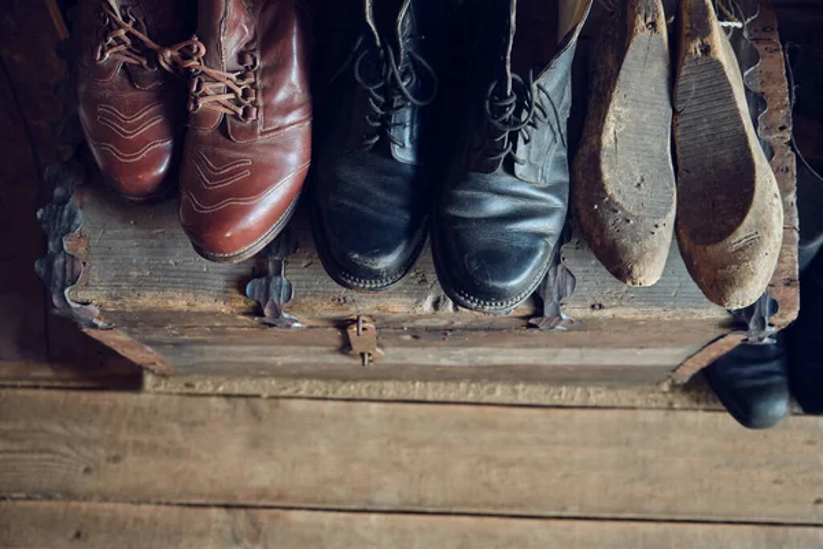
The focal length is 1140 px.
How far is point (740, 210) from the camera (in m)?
1.068
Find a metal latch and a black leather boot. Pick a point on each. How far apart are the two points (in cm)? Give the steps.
Metal latch: at (364, 342), depth ~ 123.3 cm
Black leather boot: at (752, 383), depth ~ 131.8 cm
Difference across the image ~ 45.0 cm
Depth difference = 131.8 - 123.3 = 8.5 cm
Total distance = sqrt(difference across the image**2 + depth difference**2) = sqrt(45.0**2 + 8.5**2) = 45.8 cm
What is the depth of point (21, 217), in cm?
145.4
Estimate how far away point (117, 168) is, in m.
1.097
